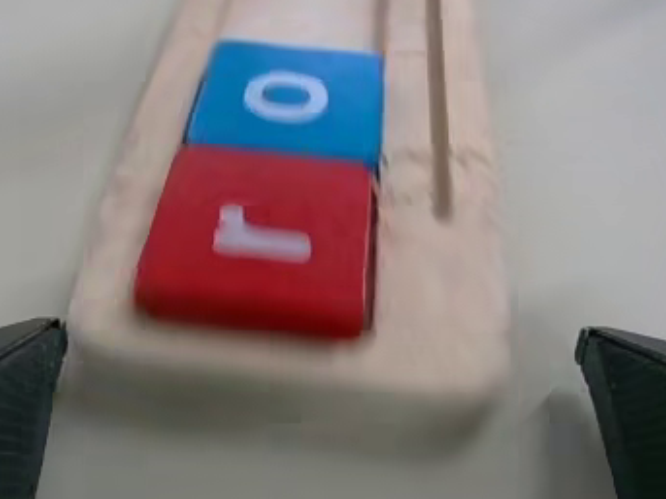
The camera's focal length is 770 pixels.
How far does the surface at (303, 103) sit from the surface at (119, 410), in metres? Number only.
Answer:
0.054
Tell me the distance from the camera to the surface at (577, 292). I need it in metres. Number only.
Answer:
0.121
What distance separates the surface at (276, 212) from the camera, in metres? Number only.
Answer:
0.100
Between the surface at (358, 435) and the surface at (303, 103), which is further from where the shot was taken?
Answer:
surface at (303, 103)
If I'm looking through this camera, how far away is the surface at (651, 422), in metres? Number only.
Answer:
0.085
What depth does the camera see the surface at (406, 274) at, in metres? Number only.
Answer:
0.101
